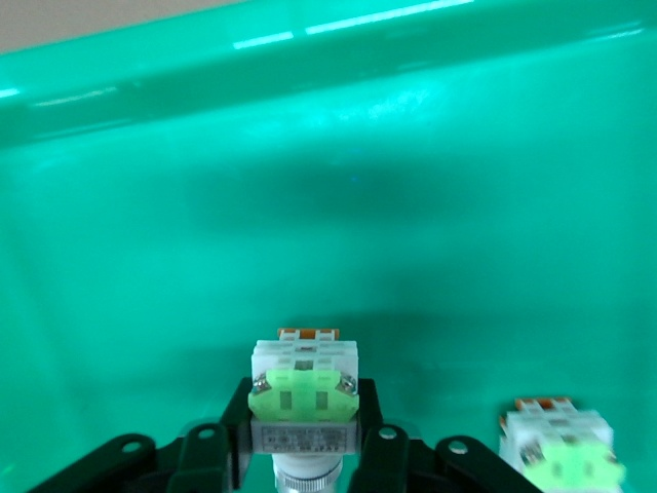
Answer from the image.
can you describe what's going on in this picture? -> a black gripper is reaching in from the bottom edge over a shiny green plastic surface that looks like the inside of a bin. there's a white and light green component between its fingers, and a similar one sits off to the lower right. a bit of greyish-beige background shows in the top left corner.
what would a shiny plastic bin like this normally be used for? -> it's normally used for holding or sorting small parts and other items.
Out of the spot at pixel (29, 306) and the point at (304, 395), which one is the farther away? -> the spot at pixel (29, 306)
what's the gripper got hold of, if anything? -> it seems to have a white and light green electrical-looking part with a round ridged end between its black fingers.
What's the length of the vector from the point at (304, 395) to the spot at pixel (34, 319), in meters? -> about 0.138 m
